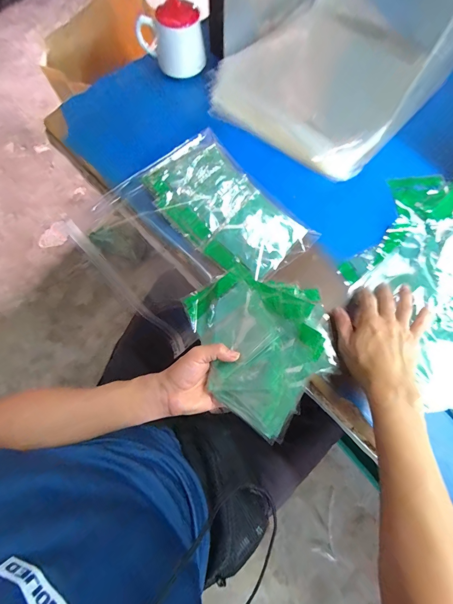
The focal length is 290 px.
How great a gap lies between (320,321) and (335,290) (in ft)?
0.204

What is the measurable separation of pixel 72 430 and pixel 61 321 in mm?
912

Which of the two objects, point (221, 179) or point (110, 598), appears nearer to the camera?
point (110, 598)

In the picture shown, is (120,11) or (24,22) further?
(24,22)

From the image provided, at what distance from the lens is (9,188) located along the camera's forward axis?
1.385m

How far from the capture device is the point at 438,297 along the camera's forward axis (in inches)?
17.30

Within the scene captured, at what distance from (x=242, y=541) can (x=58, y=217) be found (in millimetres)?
1407

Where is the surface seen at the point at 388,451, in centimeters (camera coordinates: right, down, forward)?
(17.8, 16.4, 31.5)

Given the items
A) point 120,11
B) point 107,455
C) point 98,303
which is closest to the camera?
point 107,455

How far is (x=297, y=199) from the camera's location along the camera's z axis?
1.890 ft

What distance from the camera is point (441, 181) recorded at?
20.66 inches

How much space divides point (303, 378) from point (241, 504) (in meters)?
0.263

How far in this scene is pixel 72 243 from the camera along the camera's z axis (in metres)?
1.300

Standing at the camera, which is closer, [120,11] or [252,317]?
[252,317]

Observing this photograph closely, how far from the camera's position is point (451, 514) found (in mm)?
278

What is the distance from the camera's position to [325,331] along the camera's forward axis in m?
0.425

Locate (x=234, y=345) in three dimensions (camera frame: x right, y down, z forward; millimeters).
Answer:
(11, 62, 407)

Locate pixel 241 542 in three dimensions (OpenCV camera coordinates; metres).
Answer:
(0.022, 0.366, 0.438)

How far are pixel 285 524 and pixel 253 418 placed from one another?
0.831 m

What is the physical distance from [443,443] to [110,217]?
1.248 metres

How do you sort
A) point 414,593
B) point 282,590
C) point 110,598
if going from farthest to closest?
point 282,590, point 414,593, point 110,598

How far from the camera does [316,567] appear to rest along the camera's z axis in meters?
0.938

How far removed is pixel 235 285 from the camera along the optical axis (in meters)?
0.436
